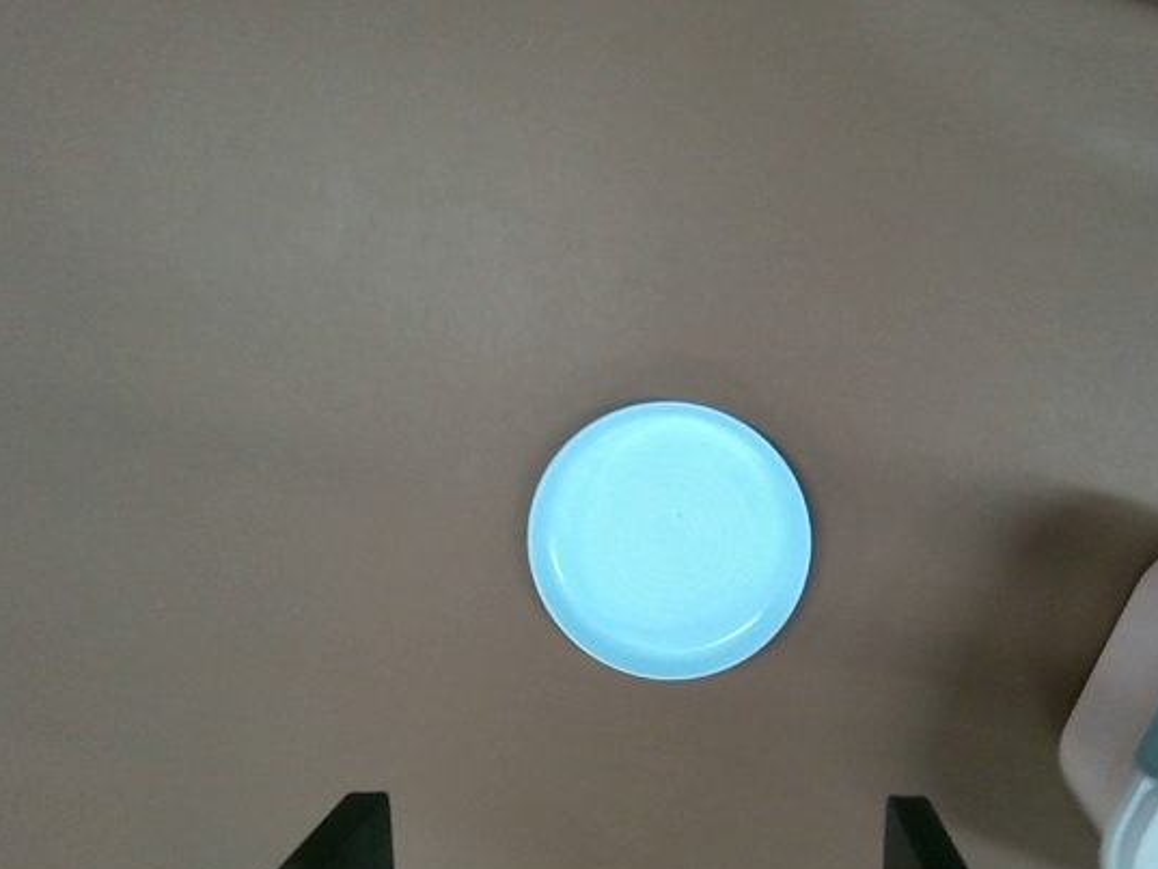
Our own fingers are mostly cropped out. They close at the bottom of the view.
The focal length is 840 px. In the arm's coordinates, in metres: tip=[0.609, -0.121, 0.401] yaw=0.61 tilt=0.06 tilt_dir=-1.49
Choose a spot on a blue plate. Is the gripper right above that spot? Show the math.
Blue plate: at (669, 542)
Where the gripper would land: (693, 535)
Error right in the picture ≈ -0.016 m
Error up in the picture ≈ -0.004 m
Picture right, in the arm's axes = (cos(yaw), sin(yaw)) = (cos(0.61), sin(0.61)) = (0.820, 0.573)
Picture up, in the arm's axes = (-sin(yaw), cos(yaw)) = (-0.573, 0.820)
Move = error right × picture right + error up × picture up = -0.016 × (0.820, 0.573) + (-0.004) × (-0.573, 0.820) = (-0.011, -0.012) m
New position = tip + move = (0.609, -0.121) + (-0.011, -0.012) = (0.598, -0.133) m
Distance to move = √((-0.011)² + (-0.012)²) = 0.016 m
Lined up (within 0.02 m)? 0.016 < 0.02, so yes
